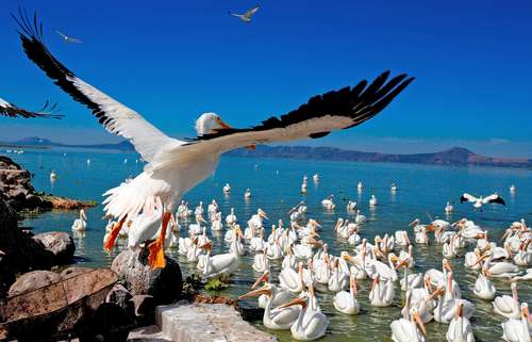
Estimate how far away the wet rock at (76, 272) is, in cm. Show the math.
Edges: (61, 277), (90, 267)
Physical size ≈ 33.7 cm
Apparent size = √((90 - 61)² + (277 - 267)²) = 31 px
Focal length ≈ 560 px
Distance = focal length · physical size / apparent size = 560 · 33.7 / 31 = 608.8 cm
